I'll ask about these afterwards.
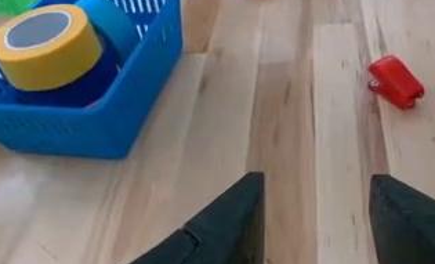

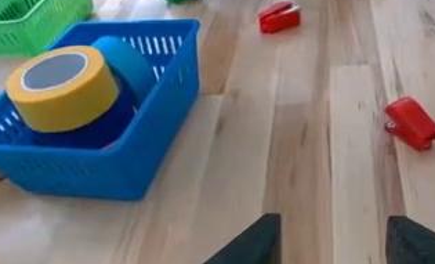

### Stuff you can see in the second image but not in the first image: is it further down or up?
up

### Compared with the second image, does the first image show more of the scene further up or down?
down

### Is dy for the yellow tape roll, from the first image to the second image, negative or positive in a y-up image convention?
negative

